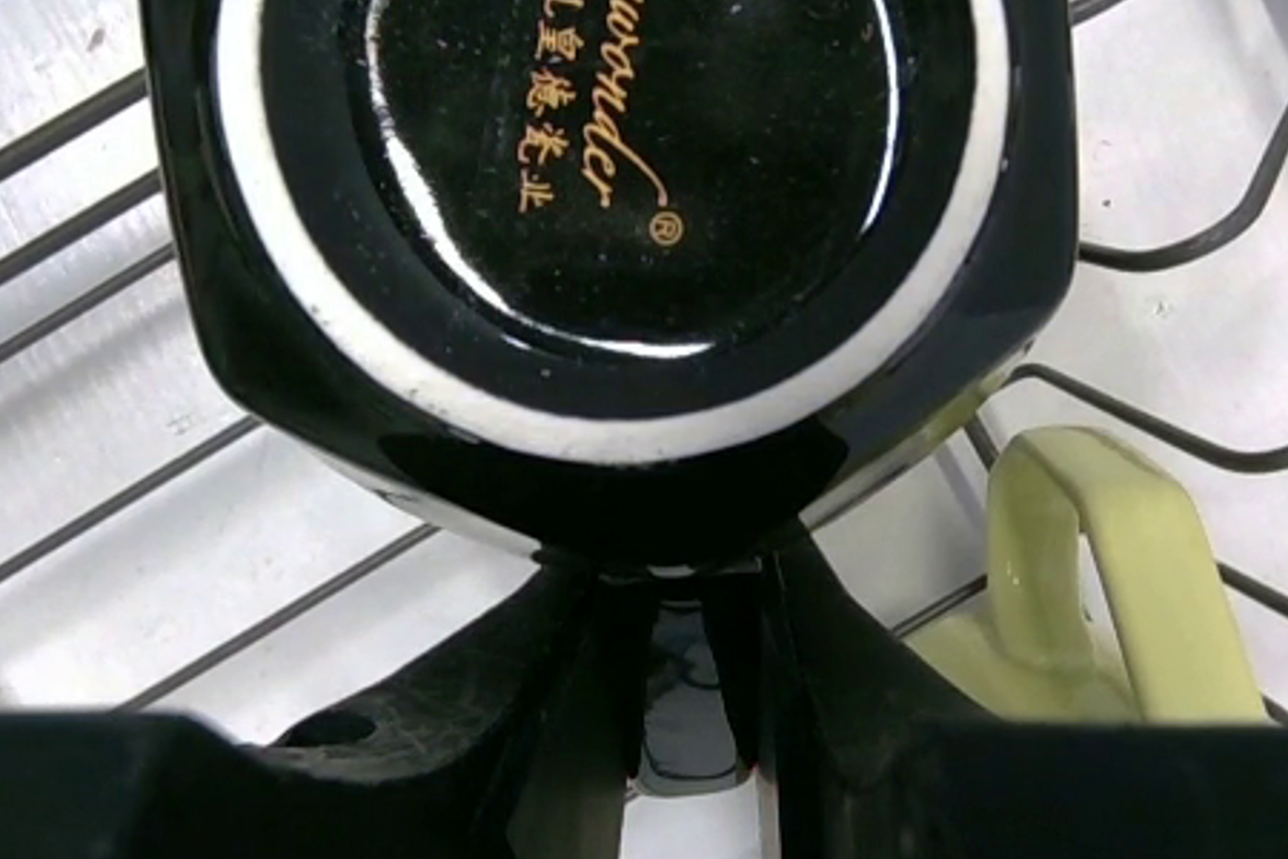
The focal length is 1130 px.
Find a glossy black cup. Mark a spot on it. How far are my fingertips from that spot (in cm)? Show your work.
Where the fingertips would meet: at (698, 524), depth ≈ 14.9 cm
Glossy black cup: at (608, 47), depth ≈ 7.3 cm
Ahead = object depth - fingertip depth = 7.3 - 14.9 = -7.6 cm
Right of the fingertips ≈ -0.3 cm
Down from the fingertips ≈ -4.0 cm
Total distance = sqrt(ahead^2 + right^2 + down^2) = sqrt((-7.6)^2 + (-0.3)^2 + (-4.0)^2) = 8.6 cm
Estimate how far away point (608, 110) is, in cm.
7.3
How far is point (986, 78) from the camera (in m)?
0.069
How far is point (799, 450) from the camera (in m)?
0.073
